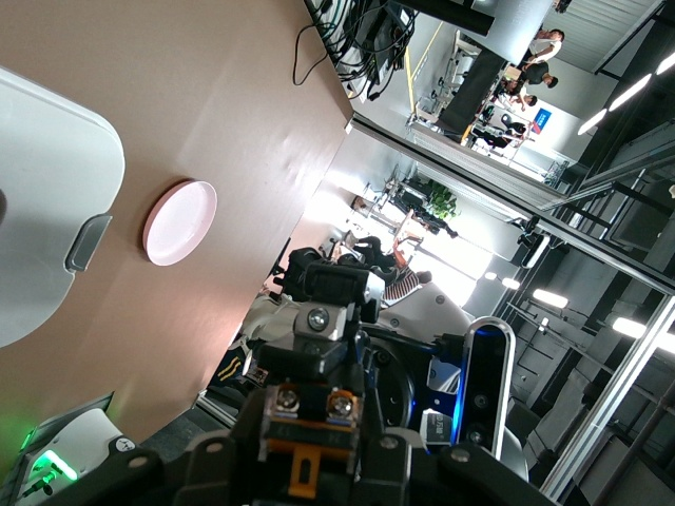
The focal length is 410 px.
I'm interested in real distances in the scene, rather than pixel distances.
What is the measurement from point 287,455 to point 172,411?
145.0 cm

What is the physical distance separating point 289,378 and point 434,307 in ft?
0.772

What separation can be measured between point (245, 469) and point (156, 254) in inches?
29.69

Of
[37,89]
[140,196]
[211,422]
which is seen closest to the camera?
[37,89]

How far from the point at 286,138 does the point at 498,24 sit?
558 millimetres

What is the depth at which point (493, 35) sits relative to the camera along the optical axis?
914 mm

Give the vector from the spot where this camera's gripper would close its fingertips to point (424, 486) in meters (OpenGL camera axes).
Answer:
(0.032, 0.003, 0.059)

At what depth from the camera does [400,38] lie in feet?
3.967

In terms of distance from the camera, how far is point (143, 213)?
71.0 cm

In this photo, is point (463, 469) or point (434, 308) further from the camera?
point (434, 308)

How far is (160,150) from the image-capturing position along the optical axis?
666 mm

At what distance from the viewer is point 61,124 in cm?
32.8

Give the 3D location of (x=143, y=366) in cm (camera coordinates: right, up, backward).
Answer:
(-49.1, -27.1, -101.3)

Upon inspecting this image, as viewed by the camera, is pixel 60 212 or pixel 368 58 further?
pixel 368 58

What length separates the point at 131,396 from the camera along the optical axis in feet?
3.391

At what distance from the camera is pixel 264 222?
1235mm

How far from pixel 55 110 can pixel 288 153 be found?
2.729 feet

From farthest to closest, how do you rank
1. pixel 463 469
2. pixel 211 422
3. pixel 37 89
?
pixel 211 422 > pixel 37 89 > pixel 463 469

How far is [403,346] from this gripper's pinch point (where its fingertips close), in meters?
0.148

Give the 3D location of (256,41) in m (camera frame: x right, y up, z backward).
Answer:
(-0.153, 0.394, -0.740)

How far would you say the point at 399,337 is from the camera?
30.2 centimetres

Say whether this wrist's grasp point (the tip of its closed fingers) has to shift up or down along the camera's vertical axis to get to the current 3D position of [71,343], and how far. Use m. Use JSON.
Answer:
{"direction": "down", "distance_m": 0.088}

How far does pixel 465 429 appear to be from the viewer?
267 mm

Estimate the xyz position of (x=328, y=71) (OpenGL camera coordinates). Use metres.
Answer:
(-0.033, 0.495, -1.080)

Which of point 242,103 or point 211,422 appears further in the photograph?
point 211,422

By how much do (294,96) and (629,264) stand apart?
1.151m

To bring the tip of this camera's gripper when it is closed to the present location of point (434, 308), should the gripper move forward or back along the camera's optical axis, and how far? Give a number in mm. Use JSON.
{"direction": "forward", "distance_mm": 178}
